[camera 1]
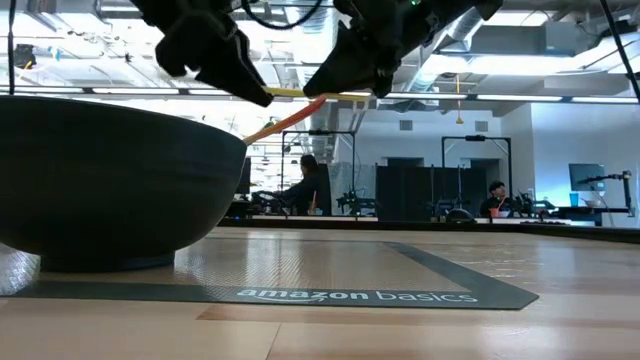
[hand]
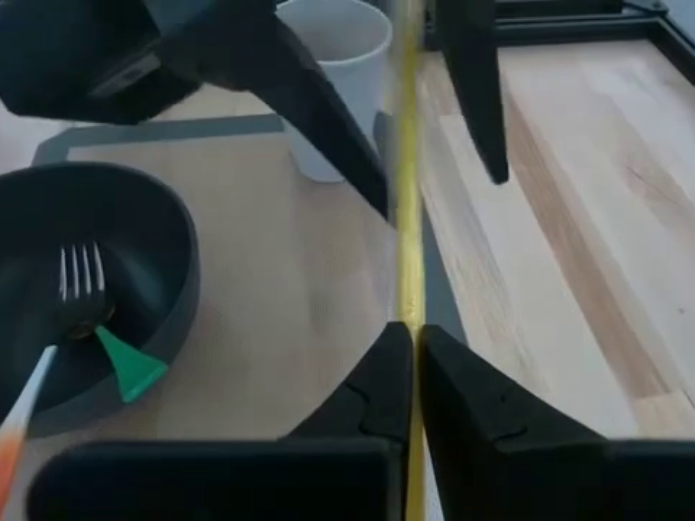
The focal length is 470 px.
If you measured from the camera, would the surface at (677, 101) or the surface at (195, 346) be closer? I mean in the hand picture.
surface at (195, 346)
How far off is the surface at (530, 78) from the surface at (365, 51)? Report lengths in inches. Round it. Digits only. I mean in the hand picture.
8
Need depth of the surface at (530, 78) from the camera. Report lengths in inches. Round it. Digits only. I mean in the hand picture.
18
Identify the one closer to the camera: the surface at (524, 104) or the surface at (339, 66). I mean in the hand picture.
surface at (339, 66)
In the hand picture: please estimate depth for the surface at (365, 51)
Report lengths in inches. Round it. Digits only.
13
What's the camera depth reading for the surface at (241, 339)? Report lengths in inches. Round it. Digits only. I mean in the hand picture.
11
